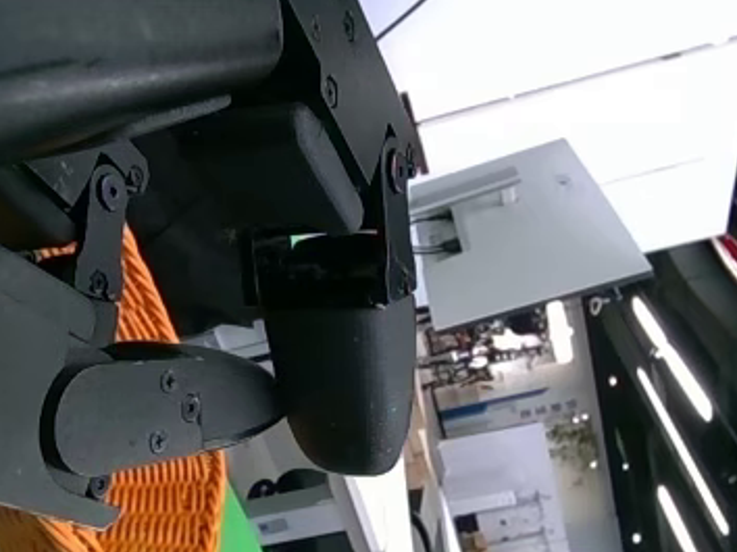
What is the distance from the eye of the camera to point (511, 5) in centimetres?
187.6

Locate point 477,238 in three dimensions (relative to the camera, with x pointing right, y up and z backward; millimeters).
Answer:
(189, 65, -1453)

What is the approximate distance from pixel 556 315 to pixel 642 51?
3.05m

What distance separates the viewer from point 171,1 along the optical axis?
0.244 feet

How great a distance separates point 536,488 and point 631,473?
1.920 feet

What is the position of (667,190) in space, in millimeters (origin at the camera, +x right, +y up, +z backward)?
(773, 222, -2184)

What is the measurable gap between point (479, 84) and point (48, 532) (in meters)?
1.74

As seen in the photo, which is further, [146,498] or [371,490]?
[371,490]

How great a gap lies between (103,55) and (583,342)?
16.385ft

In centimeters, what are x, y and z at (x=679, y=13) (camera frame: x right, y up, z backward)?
(69.6, 59.0, -188.9)

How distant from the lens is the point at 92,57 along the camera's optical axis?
0.214ft

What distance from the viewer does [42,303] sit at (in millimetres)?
95

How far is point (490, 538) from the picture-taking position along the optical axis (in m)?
5.09

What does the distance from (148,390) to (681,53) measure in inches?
79.06

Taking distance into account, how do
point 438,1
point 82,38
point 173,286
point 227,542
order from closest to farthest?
point 82,38, point 227,542, point 173,286, point 438,1

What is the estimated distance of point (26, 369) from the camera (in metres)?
0.09

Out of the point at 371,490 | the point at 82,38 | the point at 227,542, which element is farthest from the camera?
the point at 371,490

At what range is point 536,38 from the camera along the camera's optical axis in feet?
6.22

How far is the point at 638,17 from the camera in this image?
6.197ft

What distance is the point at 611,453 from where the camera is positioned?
5.01 metres

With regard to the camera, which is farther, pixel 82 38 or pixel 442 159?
pixel 442 159

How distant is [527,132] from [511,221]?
1.957 ft

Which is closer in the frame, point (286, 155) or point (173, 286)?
point (286, 155)
